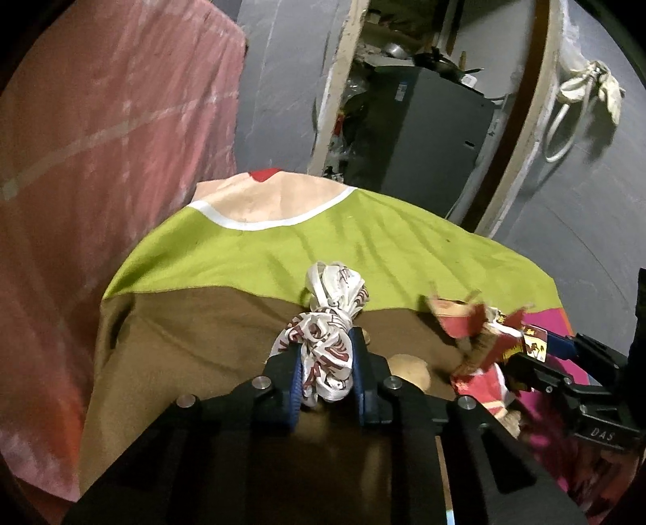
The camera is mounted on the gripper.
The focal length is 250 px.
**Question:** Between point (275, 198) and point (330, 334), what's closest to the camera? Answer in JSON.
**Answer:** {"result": "point (330, 334)"}

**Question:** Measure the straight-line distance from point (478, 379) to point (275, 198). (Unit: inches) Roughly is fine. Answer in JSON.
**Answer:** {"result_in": 8}

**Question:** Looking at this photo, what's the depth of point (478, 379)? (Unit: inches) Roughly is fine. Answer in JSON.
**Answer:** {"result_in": 5}

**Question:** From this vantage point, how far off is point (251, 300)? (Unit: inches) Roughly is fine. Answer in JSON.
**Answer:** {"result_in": 6}

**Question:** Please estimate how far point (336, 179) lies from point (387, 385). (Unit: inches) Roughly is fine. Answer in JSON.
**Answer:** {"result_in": 56}

